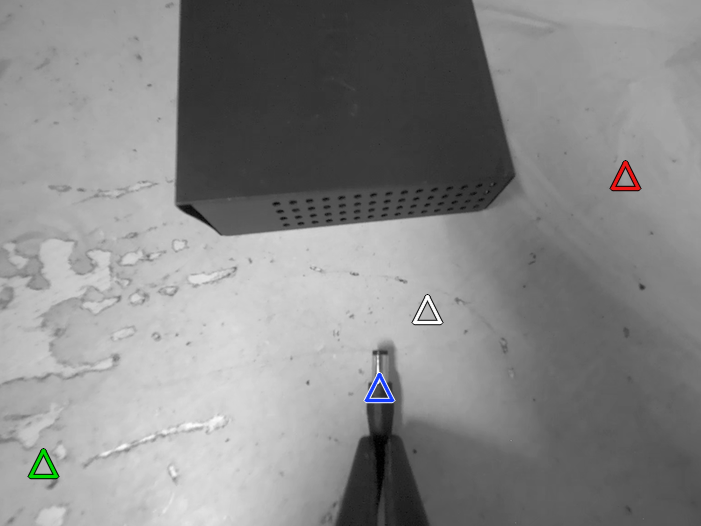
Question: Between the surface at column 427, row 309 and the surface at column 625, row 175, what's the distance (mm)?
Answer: The straight-line distance between the surface at column 427, row 309 and the surface at column 625, row 175 is 105 mm.

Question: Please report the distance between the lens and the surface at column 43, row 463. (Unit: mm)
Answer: The camera depth at the surface at column 43, row 463 is 98 mm.

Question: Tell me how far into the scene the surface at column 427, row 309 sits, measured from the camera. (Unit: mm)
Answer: From the viewpoint of this photo, the surface at column 427, row 309 is 109 mm away.

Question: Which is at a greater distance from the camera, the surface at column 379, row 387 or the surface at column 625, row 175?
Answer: In this photo, of the surface at column 379, row 387 and the surface at column 625, row 175, the more distant one is the surface at column 625, row 175.

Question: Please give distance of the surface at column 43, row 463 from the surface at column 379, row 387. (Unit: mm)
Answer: Going straight from the surface at column 43, row 463 to the surface at column 379, row 387 covers 103 mm.

